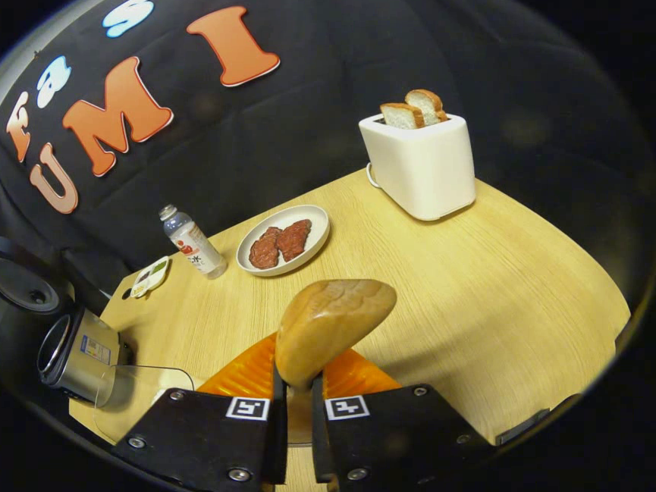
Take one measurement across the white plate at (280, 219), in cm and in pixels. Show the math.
Physical size ≈ 20.8 cm
Edges: (239, 264), (328, 219)
Size in pixels = √((328 - 239)² + (264 - 219)²) = 100 px
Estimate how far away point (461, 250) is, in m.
0.277
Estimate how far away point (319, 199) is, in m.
0.599
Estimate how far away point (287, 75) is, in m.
0.515
